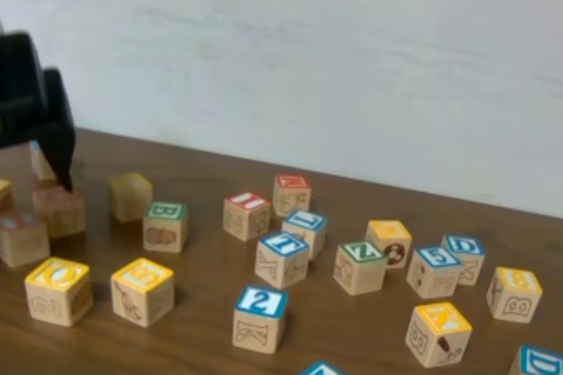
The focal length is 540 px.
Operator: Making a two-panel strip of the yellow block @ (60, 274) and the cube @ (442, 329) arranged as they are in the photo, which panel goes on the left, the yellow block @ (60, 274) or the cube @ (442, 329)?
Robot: The yellow block
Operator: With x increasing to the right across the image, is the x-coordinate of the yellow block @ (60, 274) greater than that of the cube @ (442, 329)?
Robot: No
